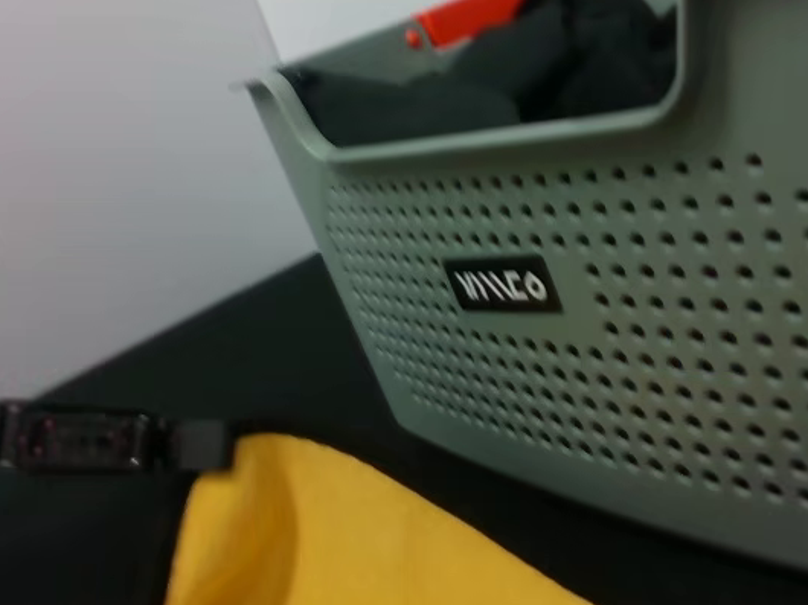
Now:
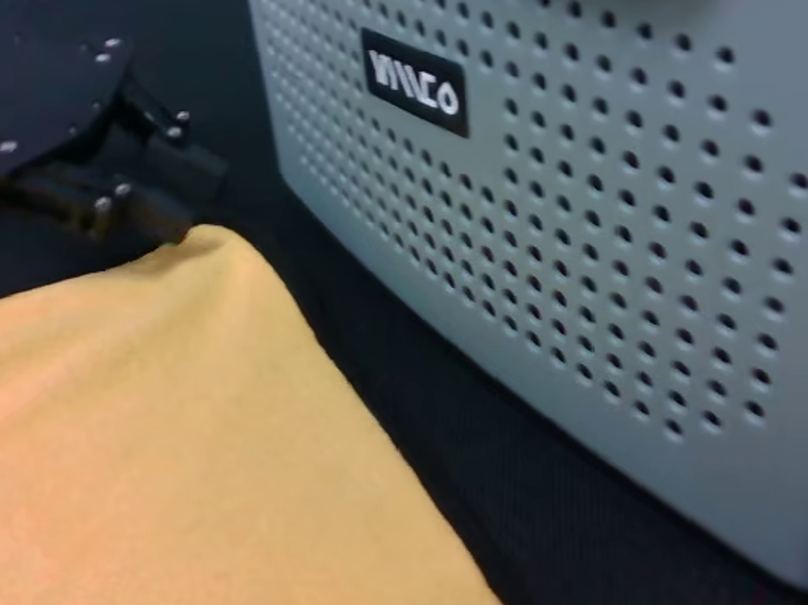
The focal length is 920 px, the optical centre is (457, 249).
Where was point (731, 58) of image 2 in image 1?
[759, 161]
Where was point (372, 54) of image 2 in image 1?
[458, 276]
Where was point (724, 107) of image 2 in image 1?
[770, 199]
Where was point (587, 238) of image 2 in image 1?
[697, 355]
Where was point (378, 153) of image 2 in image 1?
[486, 359]
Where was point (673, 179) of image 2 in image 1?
[751, 273]
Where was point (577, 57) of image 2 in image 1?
[633, 208]
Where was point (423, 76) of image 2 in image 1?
[507, 276]
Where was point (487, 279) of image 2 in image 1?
[619, 432]
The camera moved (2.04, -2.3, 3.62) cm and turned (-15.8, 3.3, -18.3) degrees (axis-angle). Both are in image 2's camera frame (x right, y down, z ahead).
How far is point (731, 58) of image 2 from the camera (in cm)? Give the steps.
Same point in image 1: (759, 161)
Lens distortion: small
With the camera's turn undone = (759, 161) rotated by (15.8, -3.3, 18.3) degrees = (770, -2)
Parallax in y = -2 - 58 = -60 px
Pixels from centre = -2 - 249 = -251 px
Depth = (focal length * move down - pixels from centre * move ahead) / parallax = (920 * (-2.3) - (-251) * 3.62) / (-60) = (-2116 - (-908.62)) / (-60) = -1207.38 / (-60) = 20.1 cm
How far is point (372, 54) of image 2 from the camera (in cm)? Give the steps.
Same point in image 1: (458, 276)
Lens distortion: small
With the camera's turn undone = (458, 276) rotated by (15.8, -3.3, 18.3) degrees = (437, 12)
Parallax in x = 437 - 372 = 65 px
Pixels from centre = 437 - 457 = -20 px
Depth = (focal length * move right - pixels from centre * move ahead) / parallax = (920 * 2.04 - (-20) * 3.62) / 65 = (1876.8 - (-72.4)) / 65 = 1949.2 / 65 = 30.0 cm
